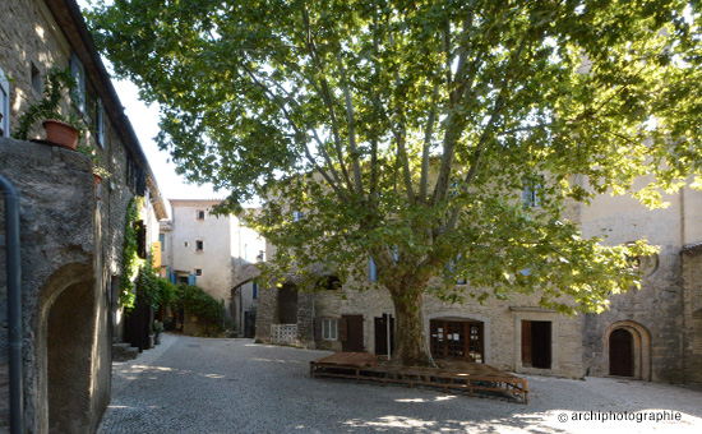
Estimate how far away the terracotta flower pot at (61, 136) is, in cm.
418.4
